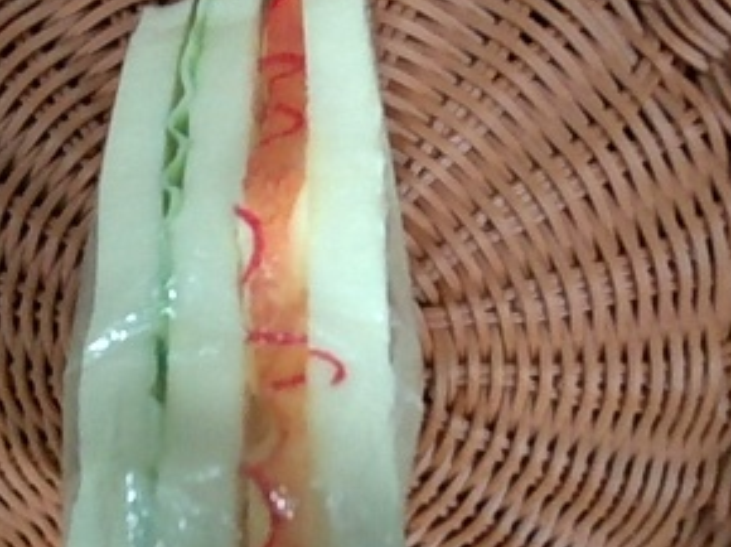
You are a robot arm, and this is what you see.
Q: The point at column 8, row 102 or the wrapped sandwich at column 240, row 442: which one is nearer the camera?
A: wrapped sandwich at column 240, row 442
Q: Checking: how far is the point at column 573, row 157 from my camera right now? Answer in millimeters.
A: 214
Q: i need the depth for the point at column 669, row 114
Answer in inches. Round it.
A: 8
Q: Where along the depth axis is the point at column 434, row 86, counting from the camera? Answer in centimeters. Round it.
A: 21
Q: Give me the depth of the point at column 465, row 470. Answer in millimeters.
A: 232
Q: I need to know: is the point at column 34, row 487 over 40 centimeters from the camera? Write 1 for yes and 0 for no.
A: 0
